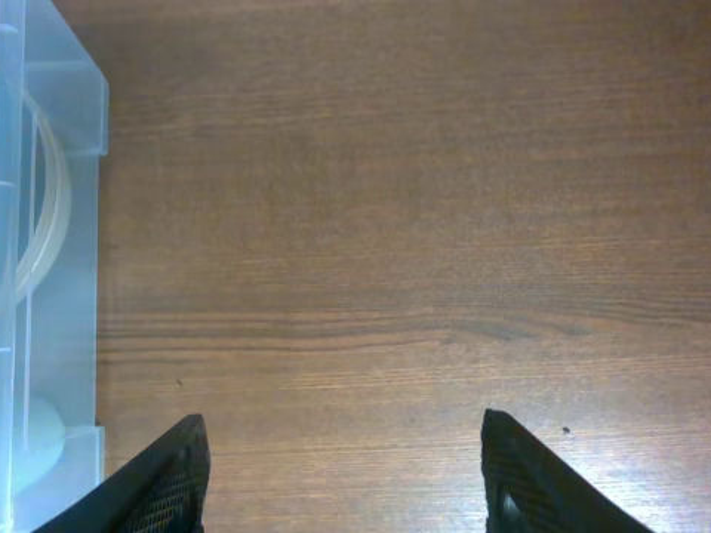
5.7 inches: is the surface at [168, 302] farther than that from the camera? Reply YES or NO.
YES
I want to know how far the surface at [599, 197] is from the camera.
14.6 inches
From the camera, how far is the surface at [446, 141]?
14.7 inches
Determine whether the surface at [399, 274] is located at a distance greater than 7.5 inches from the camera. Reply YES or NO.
YES
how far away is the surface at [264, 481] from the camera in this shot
13.3 inches
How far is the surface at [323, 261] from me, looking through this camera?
14.1 inches
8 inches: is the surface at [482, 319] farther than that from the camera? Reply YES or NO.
YES
